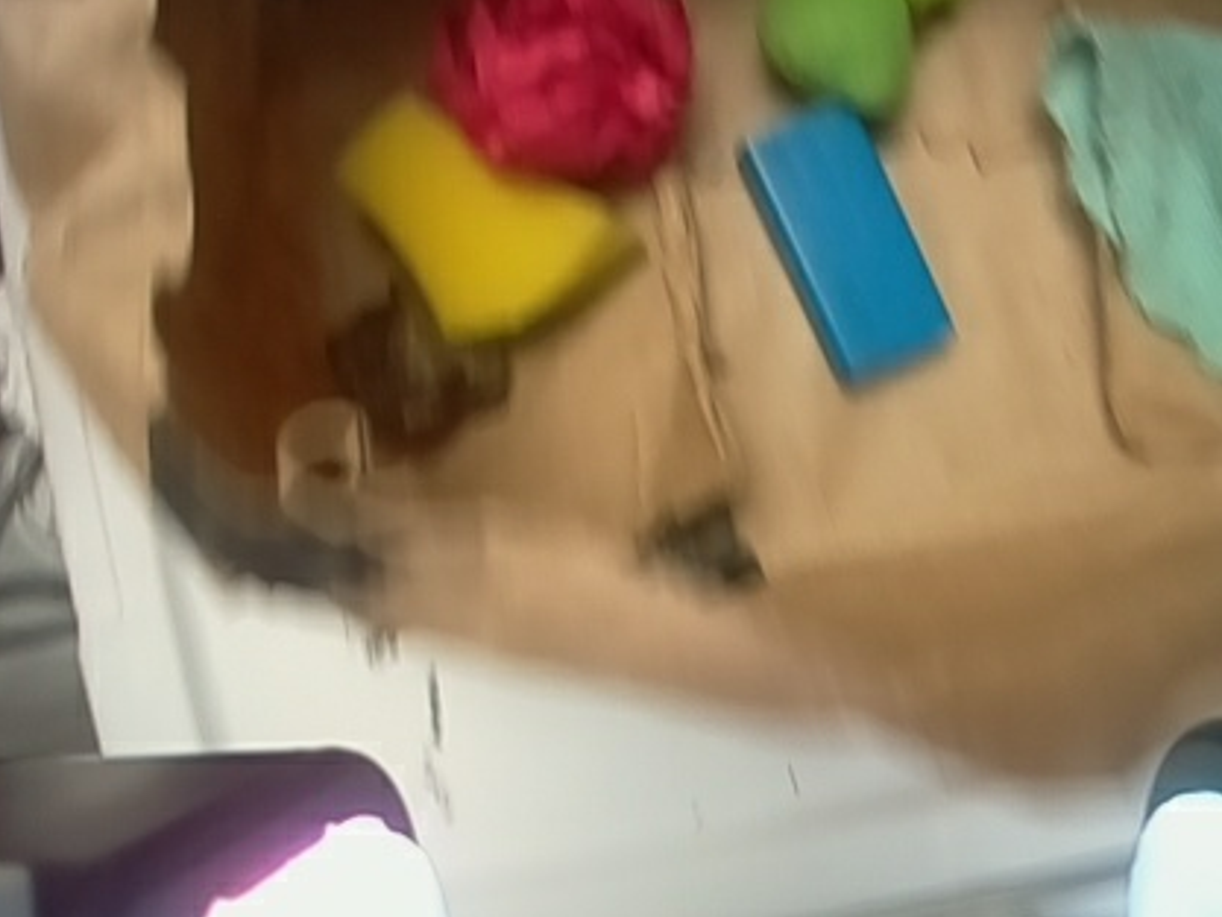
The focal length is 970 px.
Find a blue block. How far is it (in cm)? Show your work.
Pixel: (819, 183)
Edge pixels: (791, 121), (902, 367)
Apparent size = sqrt((902 - 791)^2 + (367 - 121)^2) = 270 px
True size ≈ 6.4 cm
Depth = focal length * true size / apparent size = 970 * 6.4 / 270 = 23.0 cm
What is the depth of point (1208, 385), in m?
0.244
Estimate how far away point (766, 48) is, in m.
0.223
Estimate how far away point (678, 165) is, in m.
0.242
